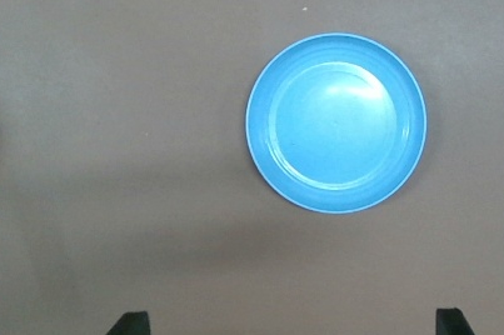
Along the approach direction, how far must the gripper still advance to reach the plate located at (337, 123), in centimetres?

about 38.6 cm

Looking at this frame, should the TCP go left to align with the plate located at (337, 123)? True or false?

false

